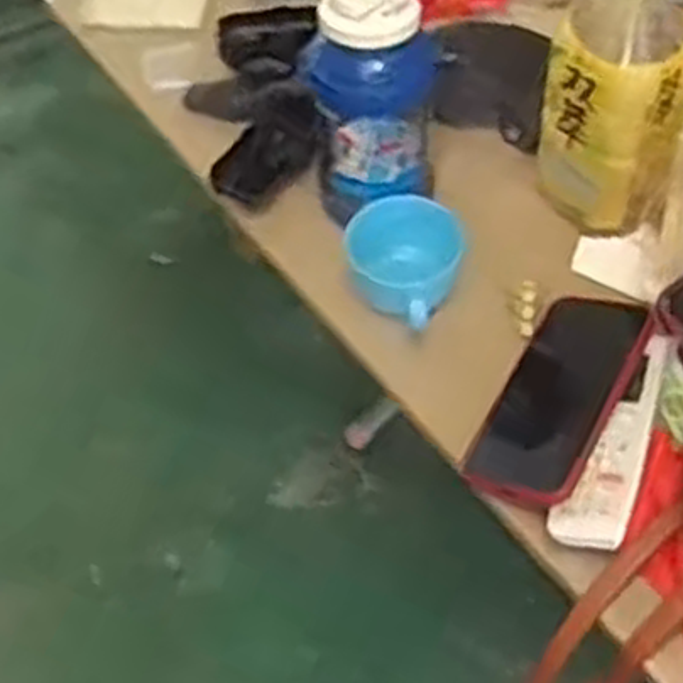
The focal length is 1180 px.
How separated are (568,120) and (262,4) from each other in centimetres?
30.9

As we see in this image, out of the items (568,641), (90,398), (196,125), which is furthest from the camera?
(90,398)

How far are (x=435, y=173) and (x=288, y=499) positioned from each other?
27.64 inches

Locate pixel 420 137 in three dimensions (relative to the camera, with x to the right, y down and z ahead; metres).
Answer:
(0.054, -0.140, 0.806)

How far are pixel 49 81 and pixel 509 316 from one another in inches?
49.47

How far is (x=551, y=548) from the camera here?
712mm

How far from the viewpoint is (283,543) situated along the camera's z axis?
1.45m

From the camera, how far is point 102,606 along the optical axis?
4.711ft

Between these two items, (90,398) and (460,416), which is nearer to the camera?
(460,416)

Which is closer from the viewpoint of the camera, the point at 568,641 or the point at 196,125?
the point at 568,641

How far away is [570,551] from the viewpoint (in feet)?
2.32

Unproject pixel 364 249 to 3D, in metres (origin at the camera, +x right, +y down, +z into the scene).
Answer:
(0.016, -0.063, 0.800)

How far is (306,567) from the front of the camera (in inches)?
56.27

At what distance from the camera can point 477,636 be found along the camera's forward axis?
1366 mm

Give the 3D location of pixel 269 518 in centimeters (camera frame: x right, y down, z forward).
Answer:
(-8.8, 21.8, 146.1)

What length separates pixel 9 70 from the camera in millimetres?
1876

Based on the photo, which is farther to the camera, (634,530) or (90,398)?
(90,398)

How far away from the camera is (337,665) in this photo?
4.526 ft

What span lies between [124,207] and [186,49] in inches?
31.92

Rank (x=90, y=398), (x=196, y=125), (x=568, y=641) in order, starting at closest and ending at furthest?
(x=568, y=641) < (x=196, y=125) < (x=90, y=398)

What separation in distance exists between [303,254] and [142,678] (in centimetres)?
74.0

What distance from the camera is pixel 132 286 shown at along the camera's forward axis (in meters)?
1.74

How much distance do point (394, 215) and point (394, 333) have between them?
0.266 feet
